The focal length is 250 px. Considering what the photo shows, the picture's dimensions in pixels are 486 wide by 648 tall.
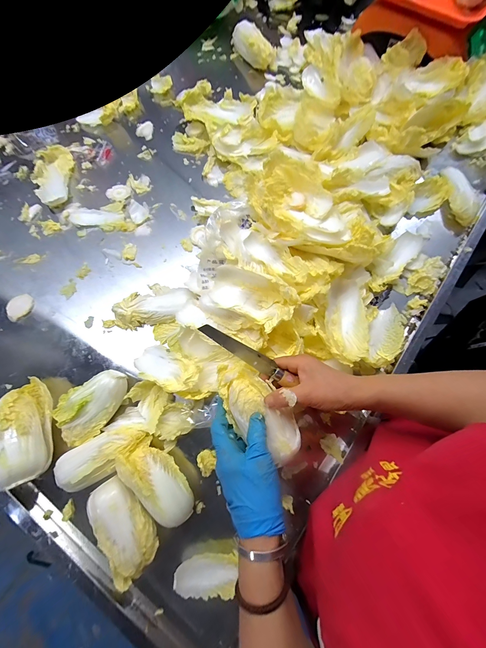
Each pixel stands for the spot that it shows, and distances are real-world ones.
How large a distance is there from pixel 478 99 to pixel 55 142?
0.871m

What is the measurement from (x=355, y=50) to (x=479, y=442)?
2.622 feet

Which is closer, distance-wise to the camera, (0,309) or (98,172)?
(0,309)

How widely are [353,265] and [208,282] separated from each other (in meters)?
0.243

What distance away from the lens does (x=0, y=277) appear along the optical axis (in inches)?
18.55

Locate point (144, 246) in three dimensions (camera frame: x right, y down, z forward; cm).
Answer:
(-18.9, -14.9, 48.3)

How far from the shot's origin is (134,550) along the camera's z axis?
31.7 cm

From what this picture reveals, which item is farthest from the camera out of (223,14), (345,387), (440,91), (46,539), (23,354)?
(223,14)

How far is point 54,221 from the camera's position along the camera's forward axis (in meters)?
0.497

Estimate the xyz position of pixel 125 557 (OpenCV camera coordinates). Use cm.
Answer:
(-14.5, 28.9, 31.1)

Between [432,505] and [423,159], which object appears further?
[423,159]

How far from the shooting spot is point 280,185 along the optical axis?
0.428 meters

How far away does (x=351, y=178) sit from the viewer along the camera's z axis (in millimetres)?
457

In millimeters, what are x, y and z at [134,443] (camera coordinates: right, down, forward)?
(-155, 170, 359)

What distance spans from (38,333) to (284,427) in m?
0.446

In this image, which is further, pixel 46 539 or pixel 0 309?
pixel 0 309

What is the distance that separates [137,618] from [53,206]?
0.690m

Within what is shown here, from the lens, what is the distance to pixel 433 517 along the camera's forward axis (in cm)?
17.0

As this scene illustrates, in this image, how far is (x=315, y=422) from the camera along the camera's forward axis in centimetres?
39.2

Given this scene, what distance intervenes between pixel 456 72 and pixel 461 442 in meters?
0.683

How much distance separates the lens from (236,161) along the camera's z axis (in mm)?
515

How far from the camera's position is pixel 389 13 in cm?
51.2

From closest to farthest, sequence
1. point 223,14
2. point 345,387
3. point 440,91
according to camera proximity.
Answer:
point 345,387 < point 440,91 < point 223,14
